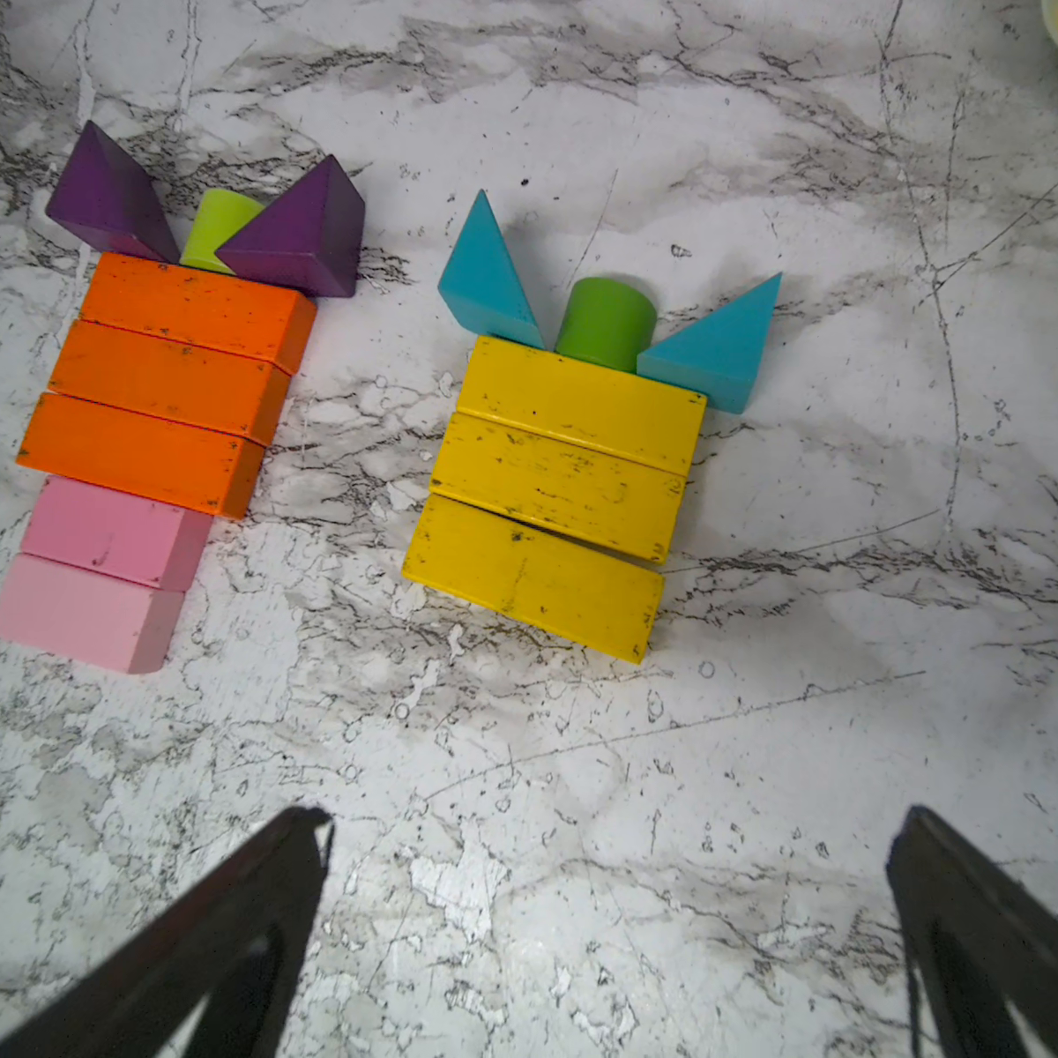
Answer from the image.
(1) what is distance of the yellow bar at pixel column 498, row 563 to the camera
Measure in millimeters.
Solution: approximately 210 millimeters
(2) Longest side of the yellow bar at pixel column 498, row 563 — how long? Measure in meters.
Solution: approximately 0.090 meters
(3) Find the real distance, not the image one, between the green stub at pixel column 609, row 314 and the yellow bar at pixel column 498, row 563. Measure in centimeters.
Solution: approximately 9.6 centimeters
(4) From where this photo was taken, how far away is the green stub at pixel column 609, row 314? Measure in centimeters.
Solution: approximately 22.4 centimeters
